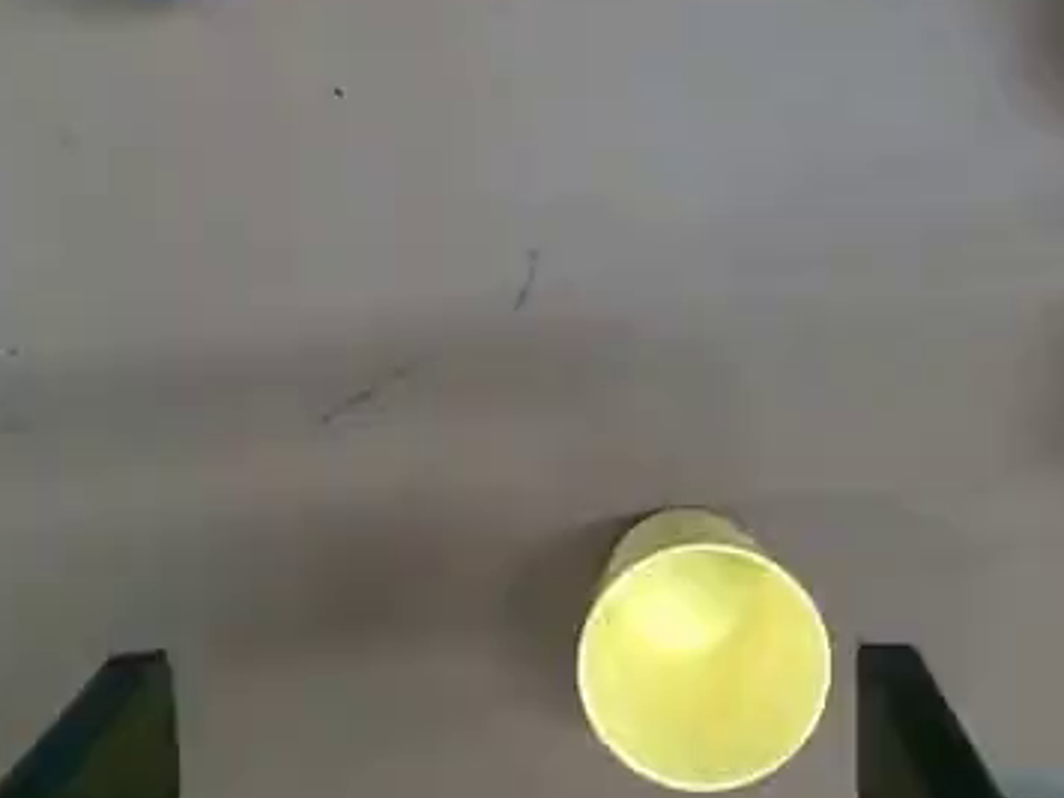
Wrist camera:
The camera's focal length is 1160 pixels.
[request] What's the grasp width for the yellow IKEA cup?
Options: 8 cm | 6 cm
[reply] 8 cm
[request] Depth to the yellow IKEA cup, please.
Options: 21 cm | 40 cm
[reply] 40 cm
